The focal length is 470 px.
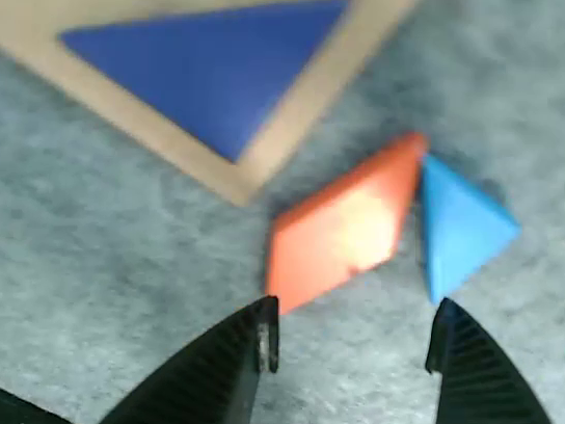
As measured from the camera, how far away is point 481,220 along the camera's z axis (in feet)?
0.40

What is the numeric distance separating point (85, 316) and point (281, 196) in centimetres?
8.7

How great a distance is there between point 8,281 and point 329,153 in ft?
0.39

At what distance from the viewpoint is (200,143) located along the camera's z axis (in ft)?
0.39

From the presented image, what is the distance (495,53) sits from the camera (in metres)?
0.11

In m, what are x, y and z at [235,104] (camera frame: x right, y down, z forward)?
(-0.011, -0.026, 0.114)

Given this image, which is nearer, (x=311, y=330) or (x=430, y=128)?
(x=430, y=128)

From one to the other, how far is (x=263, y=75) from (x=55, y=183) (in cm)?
7.3

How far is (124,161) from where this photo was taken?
13.5 centimetres

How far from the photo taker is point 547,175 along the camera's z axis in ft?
0.40

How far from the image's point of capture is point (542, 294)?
0.14m

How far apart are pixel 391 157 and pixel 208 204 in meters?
0.06

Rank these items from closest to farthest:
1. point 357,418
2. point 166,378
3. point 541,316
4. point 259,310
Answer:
point 166,378, point 259,310, point 541,316, point 357,418

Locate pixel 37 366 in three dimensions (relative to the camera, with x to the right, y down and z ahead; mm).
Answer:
(-93, 59, 184)

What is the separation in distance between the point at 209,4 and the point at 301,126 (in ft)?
0.11

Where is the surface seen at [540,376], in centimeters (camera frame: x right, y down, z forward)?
(9.1, 5.8, 16.0)

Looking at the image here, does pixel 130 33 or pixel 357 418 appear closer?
pixel 130 33

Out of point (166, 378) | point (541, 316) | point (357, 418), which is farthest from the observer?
point (357, 418)

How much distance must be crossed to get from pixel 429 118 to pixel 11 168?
0.12 metres

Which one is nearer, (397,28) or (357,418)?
(397,28)

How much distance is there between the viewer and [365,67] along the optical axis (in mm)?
114

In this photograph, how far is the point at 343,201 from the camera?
123mm

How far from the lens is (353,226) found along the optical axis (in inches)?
4.98
